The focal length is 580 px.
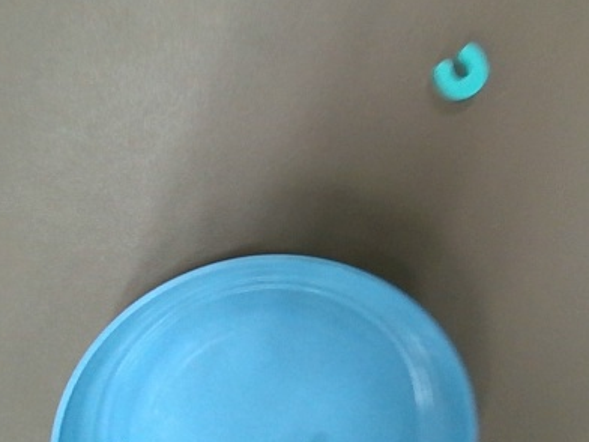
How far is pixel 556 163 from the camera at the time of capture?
11.37 inches

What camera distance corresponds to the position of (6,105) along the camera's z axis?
0.861 ft

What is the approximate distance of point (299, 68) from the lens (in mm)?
272

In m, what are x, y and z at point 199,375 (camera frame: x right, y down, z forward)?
(-0.045, 0.074, 0.280)

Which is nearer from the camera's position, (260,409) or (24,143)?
(24,143)

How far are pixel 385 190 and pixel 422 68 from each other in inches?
2.39

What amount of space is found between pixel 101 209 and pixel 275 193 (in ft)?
0.260

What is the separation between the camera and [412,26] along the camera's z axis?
0.273m

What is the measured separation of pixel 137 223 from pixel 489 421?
8.25 inches

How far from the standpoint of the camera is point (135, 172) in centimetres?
27.1

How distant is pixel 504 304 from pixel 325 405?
0.106 meters

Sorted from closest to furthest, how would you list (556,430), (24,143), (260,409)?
(24,143), (260,409), (556,430)

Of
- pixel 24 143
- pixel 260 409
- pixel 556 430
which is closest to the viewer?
pixel 24 143

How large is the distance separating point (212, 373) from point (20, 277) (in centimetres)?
9.8

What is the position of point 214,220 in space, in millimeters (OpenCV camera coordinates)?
(-37, 0, 277)

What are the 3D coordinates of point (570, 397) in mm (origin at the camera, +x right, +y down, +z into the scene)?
(153, 98, 308)

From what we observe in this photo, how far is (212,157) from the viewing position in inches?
10.76

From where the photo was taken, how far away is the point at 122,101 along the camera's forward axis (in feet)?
0.875

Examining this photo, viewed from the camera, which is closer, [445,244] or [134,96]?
[134,96]

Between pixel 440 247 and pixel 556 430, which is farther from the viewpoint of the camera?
pixel 556 430

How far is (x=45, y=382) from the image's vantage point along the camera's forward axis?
28.0 cm

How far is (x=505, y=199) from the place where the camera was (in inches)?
11.38

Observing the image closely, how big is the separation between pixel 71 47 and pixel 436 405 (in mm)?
238
